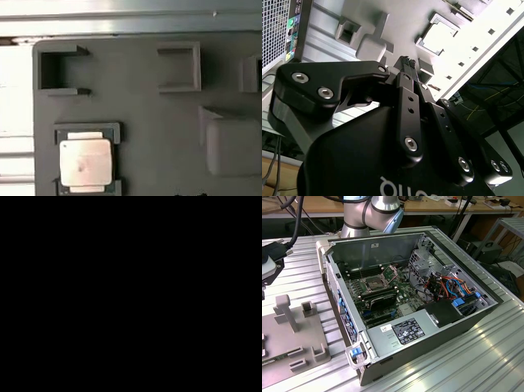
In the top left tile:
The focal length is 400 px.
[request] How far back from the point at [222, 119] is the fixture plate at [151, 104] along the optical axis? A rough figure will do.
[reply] 137 mm
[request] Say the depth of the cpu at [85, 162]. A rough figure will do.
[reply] 334 mm
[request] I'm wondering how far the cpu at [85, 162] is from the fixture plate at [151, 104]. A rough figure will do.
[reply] 72 mm
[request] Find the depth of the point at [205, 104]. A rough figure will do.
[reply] 338 mm
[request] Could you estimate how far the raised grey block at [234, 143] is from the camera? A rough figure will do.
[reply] 199 mm
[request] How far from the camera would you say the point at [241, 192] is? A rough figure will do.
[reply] 338 mm
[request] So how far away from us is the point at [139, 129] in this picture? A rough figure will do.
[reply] 344 mm
